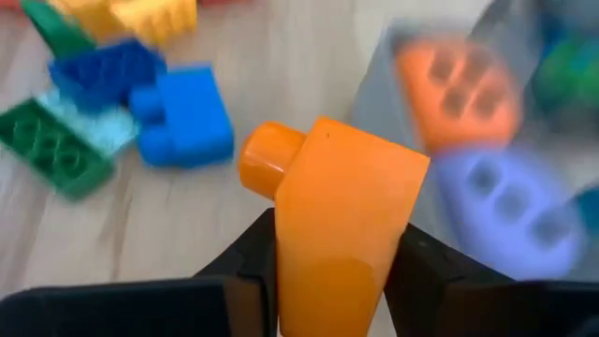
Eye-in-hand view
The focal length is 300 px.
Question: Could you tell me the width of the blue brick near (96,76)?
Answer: 3.9 centimetres

